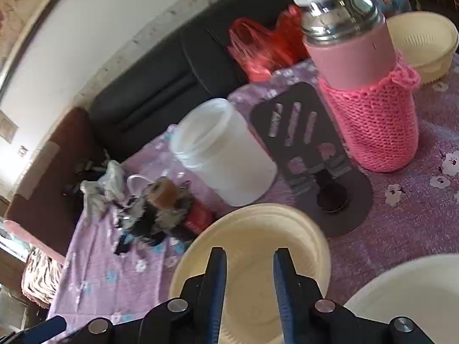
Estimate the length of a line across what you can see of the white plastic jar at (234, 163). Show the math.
Actual span ≈ 13.2 cm
Opposite edges: (187, 114), (263, 193)
Apparent span = sqrt((263 - 187)^2 + (193 - 114)^2) = 110 px
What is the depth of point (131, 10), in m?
1.170
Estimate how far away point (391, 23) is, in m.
0.294
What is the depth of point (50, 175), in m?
1.232
